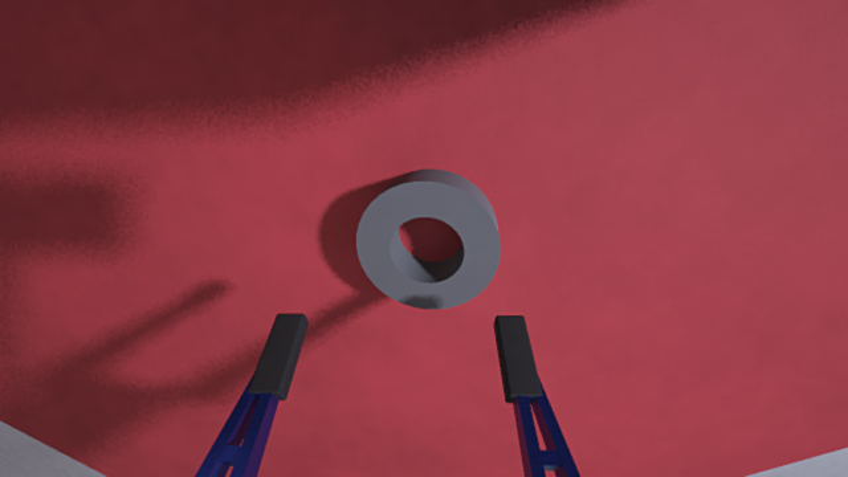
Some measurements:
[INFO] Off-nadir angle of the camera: 27 deg
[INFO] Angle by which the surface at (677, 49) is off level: 0 deg
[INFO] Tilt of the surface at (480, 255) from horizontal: 0 deg
